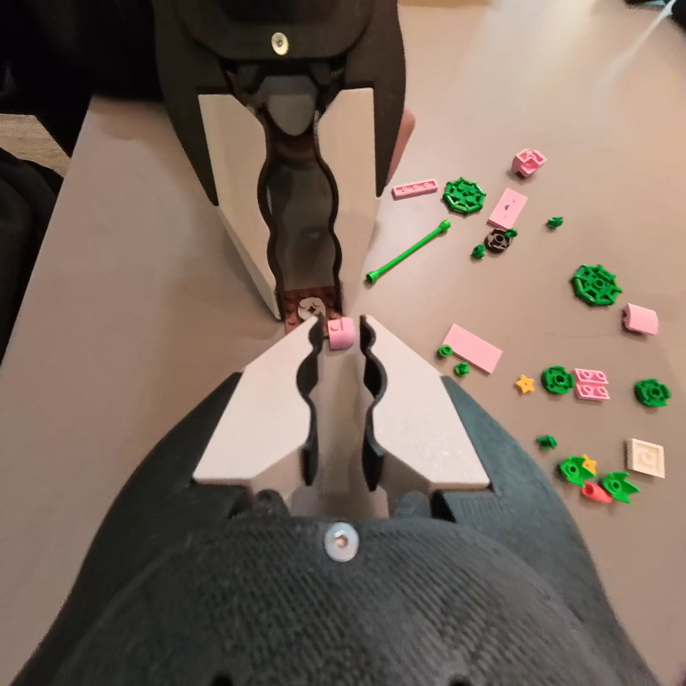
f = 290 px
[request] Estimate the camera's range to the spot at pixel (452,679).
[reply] 3.7 centimeters
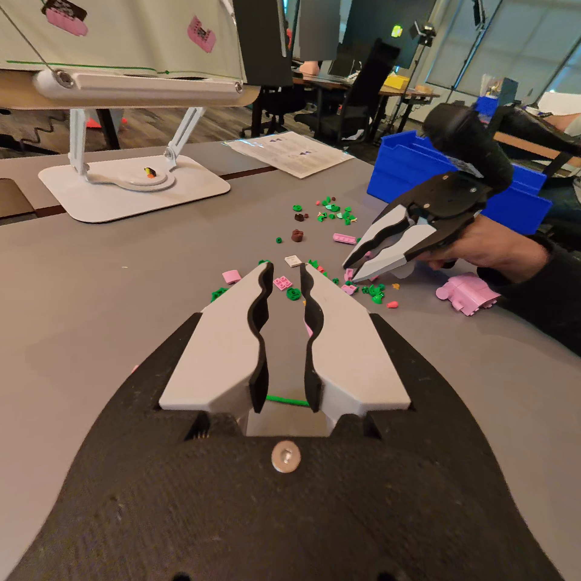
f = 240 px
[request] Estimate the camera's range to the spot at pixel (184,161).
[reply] 45.4 centimeters
